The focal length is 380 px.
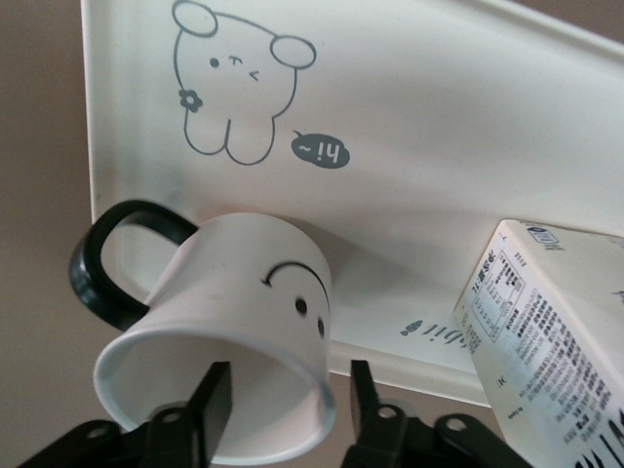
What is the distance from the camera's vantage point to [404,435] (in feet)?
0.348

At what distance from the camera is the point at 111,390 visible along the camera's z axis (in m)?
0.148

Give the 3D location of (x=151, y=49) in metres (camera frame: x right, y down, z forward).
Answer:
(-0.070, -0.080, 0.159)

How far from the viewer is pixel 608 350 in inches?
4.84

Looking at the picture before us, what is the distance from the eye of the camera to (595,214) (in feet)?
0.625

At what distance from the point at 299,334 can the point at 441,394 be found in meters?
0.176

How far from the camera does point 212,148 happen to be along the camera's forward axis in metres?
0.183

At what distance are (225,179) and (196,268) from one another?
0.053 metres

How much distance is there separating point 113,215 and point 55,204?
6.2 centimetres

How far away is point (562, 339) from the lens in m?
0.139

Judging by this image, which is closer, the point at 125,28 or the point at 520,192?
the point at 125,28

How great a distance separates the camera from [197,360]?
18.4cm

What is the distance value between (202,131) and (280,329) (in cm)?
10.3

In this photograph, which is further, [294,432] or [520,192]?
[520,192]

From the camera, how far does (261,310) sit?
13.8 cm

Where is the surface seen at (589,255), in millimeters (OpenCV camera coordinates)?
(123, 8, 168)

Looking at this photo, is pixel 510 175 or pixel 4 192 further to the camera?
pixel 4 192

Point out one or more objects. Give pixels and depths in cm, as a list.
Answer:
- tray [409, 97]: 16.4 cm
- milk [556, 331]: 14.3 cm
- white cup [244, 283]: 14.9 cm
